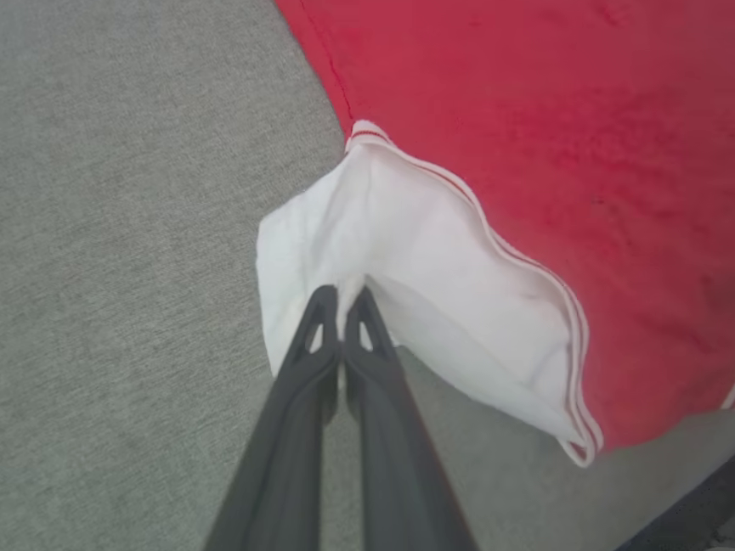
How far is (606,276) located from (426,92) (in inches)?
4.63

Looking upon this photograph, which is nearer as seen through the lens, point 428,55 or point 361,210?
point 361,210

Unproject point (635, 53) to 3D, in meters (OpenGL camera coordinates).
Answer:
(0.144, 0.120, -0.219)

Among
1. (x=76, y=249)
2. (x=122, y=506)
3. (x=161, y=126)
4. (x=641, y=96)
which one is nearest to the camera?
(x=122, y=506)

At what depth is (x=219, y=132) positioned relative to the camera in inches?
7.37

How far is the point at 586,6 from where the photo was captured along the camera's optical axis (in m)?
0.229

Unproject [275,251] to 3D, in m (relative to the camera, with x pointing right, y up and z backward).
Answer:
(-0.037, 0.009, -0.164)

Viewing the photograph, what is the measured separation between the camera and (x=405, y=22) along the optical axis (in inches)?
8.58

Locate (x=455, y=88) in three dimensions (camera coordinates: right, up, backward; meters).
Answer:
(0.044, 0.093, -0.205)

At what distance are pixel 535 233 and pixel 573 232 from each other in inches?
0.68

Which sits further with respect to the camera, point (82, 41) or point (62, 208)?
point (82, 41)

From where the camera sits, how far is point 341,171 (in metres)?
0.167

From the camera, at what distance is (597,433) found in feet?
0.496

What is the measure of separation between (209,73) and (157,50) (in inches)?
1.31

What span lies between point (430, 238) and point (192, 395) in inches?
4.27

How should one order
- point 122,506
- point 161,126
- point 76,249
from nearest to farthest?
point 122,506, point 76,249, point 161,126

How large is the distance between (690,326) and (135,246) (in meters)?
0.227

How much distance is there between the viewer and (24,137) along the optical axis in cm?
18.2

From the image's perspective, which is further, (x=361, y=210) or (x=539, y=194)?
(x=539, y=194)

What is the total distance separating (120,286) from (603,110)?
235 mm

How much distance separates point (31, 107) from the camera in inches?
7.43

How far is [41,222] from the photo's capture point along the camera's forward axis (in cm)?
16.8

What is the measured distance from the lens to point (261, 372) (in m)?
0.158
